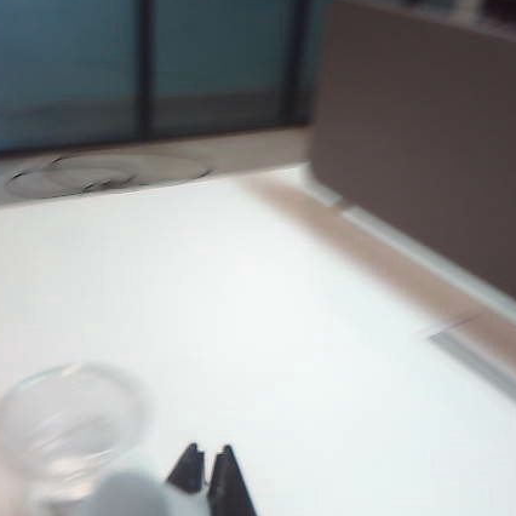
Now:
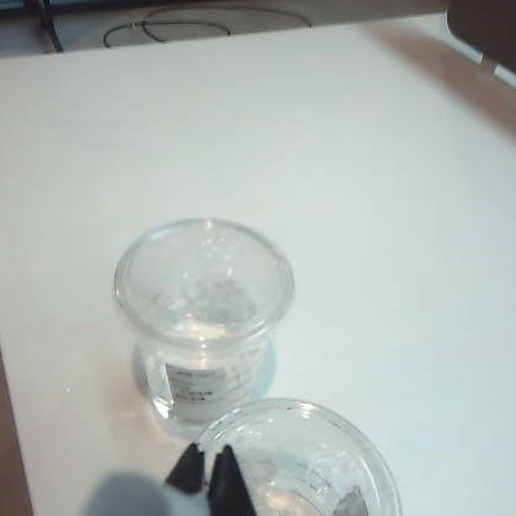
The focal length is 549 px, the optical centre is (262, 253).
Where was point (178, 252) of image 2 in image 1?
[52, 396]
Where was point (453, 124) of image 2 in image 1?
[313, 259]
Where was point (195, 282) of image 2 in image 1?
[65, 422]
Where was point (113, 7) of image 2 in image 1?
[18, 155]
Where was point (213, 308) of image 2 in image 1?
[80, 443]
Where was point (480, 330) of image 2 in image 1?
[333, 439]
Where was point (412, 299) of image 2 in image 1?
[276, 417]
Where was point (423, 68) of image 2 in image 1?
[289, 212]
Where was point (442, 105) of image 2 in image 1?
[305, 244]
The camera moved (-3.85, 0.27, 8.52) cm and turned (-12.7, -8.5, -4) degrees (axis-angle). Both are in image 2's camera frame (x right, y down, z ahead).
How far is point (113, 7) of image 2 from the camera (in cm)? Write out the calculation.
Match in image 1: (18, 155)
Lens distortion: small
Without the rotation = (18, 155) rotated by (12.7, 8.5, 4) degrees = (109, 16)
Shift in y = 16 - 7 = 9 px, too small to triangulate
Depth ≈ 266.0 cm
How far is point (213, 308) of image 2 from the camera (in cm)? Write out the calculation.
Match in image 1: (80, 443)
Lens distortion: small
Without the rotation = (80, 443) rotated by (12.7, 8.5, 4) degrees = (166, 301)
Shift in x = 166 - 213 = -47 px
Pixels from centre = 166 - 262 = -96 px
Depth = (focal length · move right - pixels from centre · move ahead) / shift = (549 · (-3.85) - (-96) · 8.52) / (-47) = (-2113.65 - (-817.92)) / (-47) = -1295.73 / (-47) = 27.6 cm
